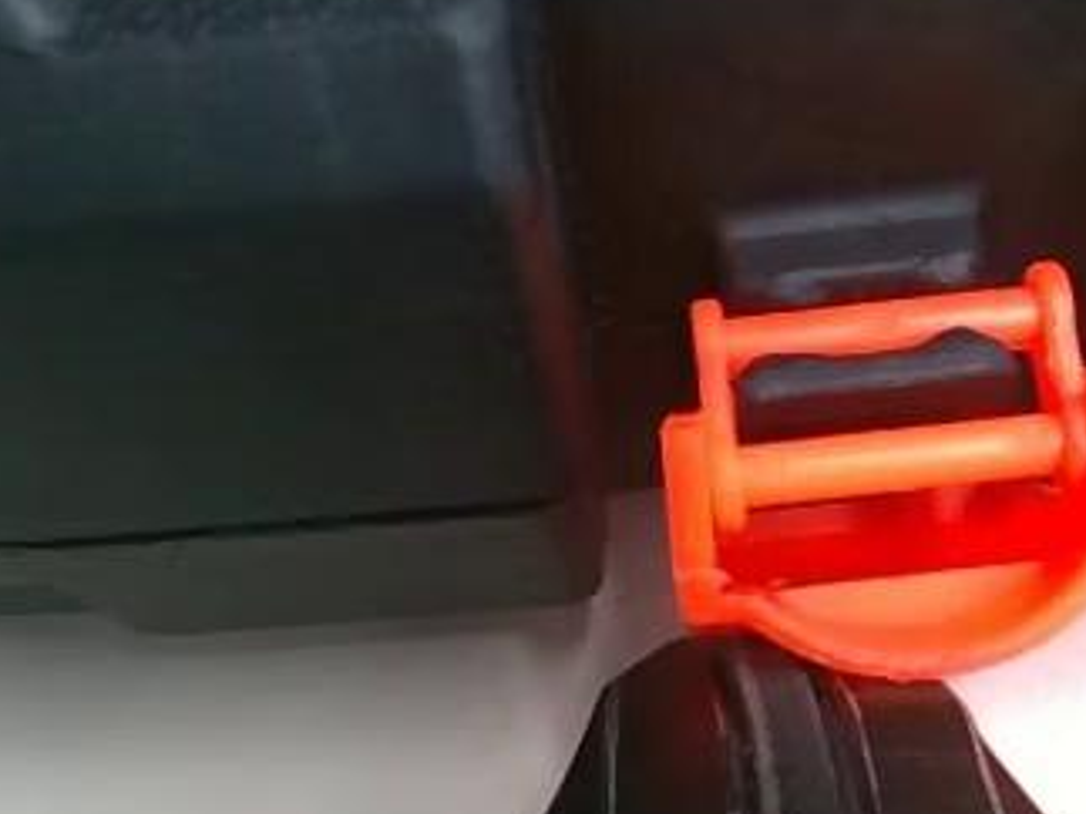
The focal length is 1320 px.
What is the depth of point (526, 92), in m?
0.062
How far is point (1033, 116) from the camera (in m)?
0.066
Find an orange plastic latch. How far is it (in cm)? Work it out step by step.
Location: (919, 492)
Opposite edges: (897, 299), (938, 677)
Apparent span = sqrt((938 - 897)^2 + (677 - 299)^2) = 380 px
Physical span: about 2.1 cm
Distance from the camera = focal length * physical span / apparent span = 1320 * 2.1 / 380 = 7.3 cm
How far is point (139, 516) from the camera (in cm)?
7.7
